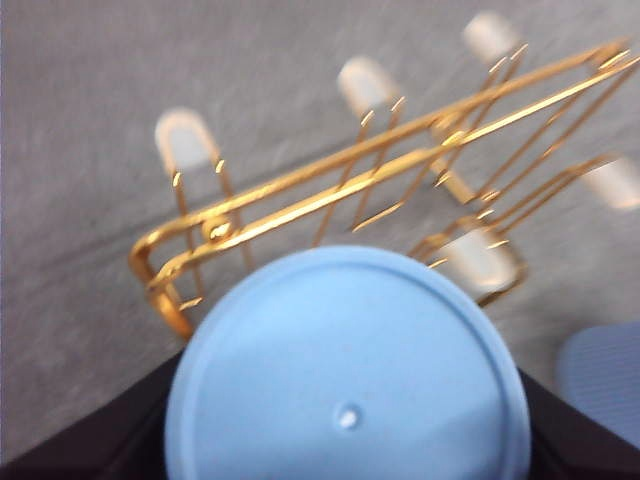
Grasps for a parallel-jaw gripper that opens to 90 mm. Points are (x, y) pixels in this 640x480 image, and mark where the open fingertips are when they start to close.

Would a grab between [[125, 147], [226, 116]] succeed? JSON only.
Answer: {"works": true}

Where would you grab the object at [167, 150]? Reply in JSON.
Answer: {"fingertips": [[149, 167], [229, 146]]}

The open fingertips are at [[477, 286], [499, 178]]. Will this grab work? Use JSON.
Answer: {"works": false, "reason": "finger_hits_object"}

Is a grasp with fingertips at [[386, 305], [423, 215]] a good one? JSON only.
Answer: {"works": false, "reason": "slips"}

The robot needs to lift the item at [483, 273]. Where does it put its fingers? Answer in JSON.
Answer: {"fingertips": [[425, 335], [463, 230]]}

